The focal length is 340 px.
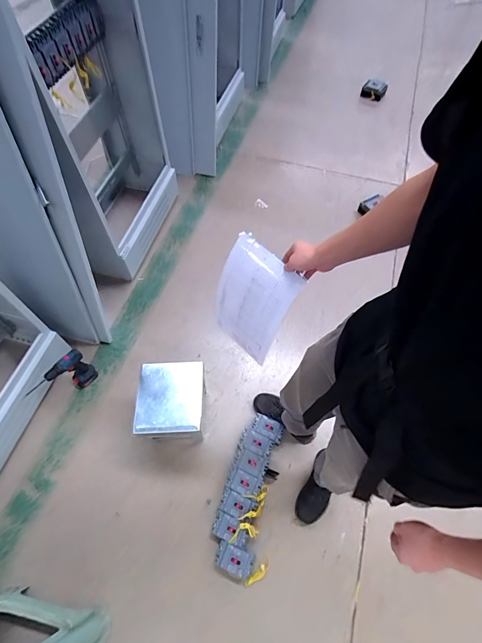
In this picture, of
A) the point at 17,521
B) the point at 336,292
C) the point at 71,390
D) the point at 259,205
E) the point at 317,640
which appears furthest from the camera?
the point at 259,205

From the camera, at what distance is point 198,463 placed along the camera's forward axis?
1320 mm

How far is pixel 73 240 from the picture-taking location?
4.585 feet

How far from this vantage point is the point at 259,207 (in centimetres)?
204.0

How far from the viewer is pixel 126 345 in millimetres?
1584

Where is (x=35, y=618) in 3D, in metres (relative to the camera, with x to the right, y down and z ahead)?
(-0.597, 0.865, 0.980)

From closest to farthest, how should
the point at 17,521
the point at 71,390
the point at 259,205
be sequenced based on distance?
the point at 17,521, the point at 71,390, the point at 259,205

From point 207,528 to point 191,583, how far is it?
6.54 inches

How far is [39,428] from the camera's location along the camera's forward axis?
1.360m

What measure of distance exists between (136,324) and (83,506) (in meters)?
0.776

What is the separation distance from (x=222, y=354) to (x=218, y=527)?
676mm

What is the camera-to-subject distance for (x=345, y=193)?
2.108m

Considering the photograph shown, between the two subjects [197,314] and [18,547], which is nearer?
[18,547]

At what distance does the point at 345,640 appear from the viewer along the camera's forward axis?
1084 millimetres

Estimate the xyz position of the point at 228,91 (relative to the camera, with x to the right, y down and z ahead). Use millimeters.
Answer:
(-87, -1541, 2259)

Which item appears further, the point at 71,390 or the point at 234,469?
the point at 71,390

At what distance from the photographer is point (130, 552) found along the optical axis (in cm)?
117.8

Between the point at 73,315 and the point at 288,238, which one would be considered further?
the point at 288,238

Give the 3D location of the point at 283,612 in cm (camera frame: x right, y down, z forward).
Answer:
(14.0, 95.5, 110.7)

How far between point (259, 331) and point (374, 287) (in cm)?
106.0

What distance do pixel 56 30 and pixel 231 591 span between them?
2.004m

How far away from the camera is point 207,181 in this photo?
215.8cm

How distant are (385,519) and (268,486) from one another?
436mm
